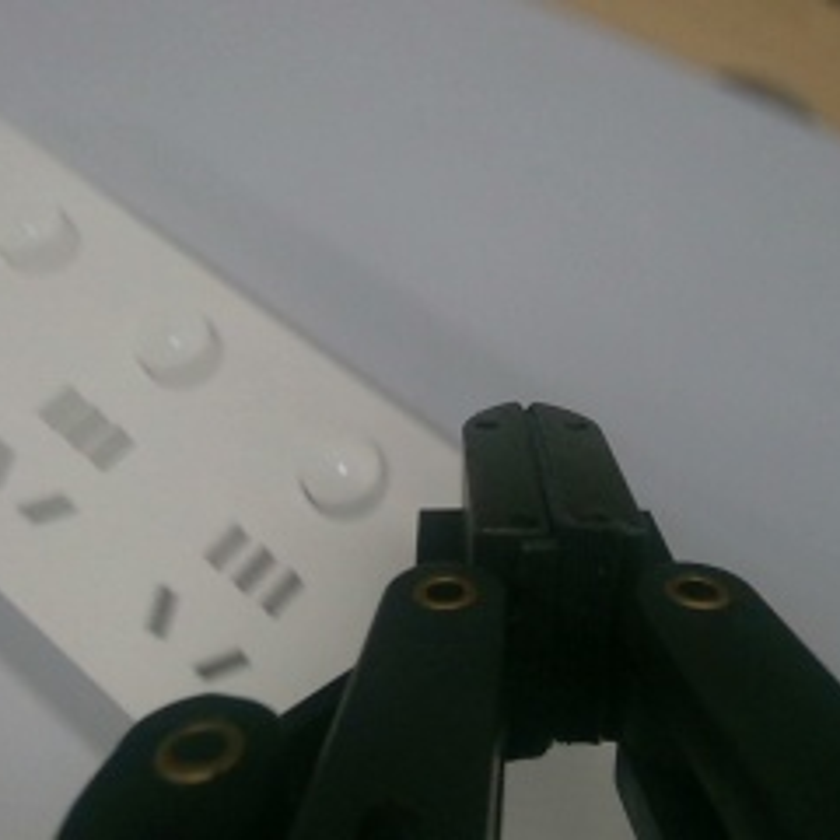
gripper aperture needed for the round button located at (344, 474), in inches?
0.5
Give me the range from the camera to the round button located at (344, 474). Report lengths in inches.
5.2
